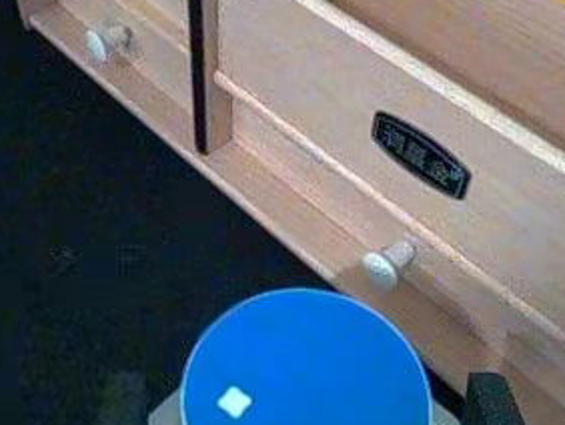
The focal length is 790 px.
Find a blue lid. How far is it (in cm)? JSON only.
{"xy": [303, 389], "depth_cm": 16.9}
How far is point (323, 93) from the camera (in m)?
0.218
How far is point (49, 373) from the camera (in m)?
0.229
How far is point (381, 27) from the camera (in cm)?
27.1
